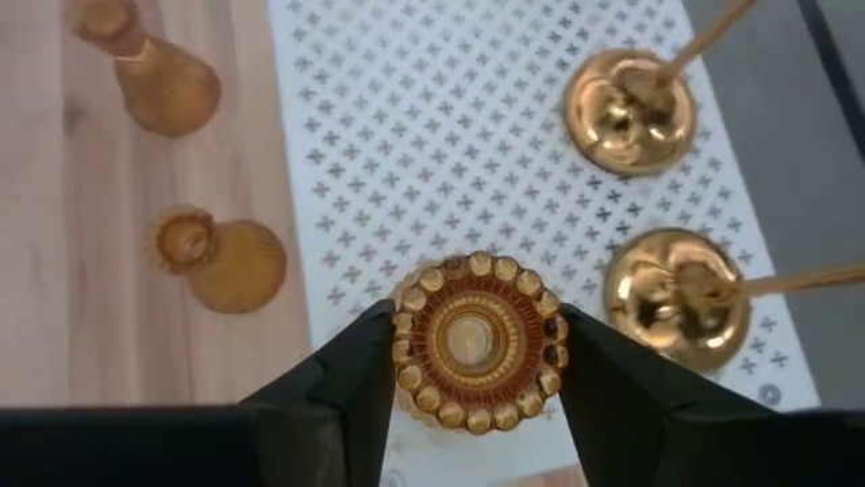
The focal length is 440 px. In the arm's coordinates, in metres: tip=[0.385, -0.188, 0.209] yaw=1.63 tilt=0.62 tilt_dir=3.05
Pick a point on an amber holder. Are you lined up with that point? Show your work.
Amber holder: pixel (473, 342)
Where the gripper would land if it went straight down: (475, 320)
Error right in the image ≈ -0.003 m
Error up in the image ≈ -0.006 m
Image right, in the arm's axes = (cos(yaw), sin(yaw)) = (cos(1.63), sin(1.63)) = (-0.059, 0.998)
Image up, in the arm's axes = (-sin(yaw), cos(yaw)) = (-0.998, -0.059)
Move = error right × image right + error up × image up = -0.003 × (-0.059, 0.998) + (-0.006) × (-0.998, -0.059) = (0.006, -0.003) m
Goal = tip + move = (0.385, -0.188) + (0.006, -0.003) = (0.391, -0.191) m
Distance to move = √(0.006² + (-0.003)²) = 0.007 m
Lined up (within 0.02 m)? 0.007 < 0.02, so yes
